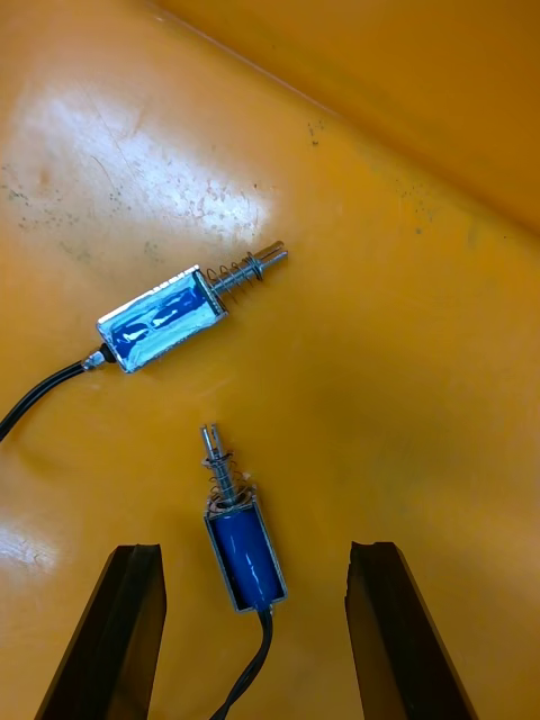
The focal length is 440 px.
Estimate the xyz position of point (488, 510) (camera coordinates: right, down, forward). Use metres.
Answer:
(0.070, 0.049, 0.133)

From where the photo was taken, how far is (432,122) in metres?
0.11

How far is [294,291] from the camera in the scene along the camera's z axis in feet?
0.41

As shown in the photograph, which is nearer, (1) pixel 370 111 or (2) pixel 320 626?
(1) pixel 370 111

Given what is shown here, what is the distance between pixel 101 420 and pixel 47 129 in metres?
0.08

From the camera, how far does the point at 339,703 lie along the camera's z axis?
13.8 centimetres

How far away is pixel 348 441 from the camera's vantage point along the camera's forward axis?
0.13m

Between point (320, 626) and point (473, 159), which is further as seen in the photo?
point (320, 626)

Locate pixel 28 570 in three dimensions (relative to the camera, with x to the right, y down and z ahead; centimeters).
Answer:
(-6.9, 6.7, 13.2)

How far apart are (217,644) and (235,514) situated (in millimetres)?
50

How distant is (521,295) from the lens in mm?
127

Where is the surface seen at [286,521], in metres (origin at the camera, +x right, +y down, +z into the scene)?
(0.008, 0.052, 0.132)

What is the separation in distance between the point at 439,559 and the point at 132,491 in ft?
0.31

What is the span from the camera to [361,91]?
0.11m

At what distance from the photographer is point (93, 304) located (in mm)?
125

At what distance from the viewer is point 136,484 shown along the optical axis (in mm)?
130

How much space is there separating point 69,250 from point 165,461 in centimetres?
6.6

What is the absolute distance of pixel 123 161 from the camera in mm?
121

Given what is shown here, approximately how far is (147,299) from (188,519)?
0.218 ft

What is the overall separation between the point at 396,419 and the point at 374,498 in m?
0.03
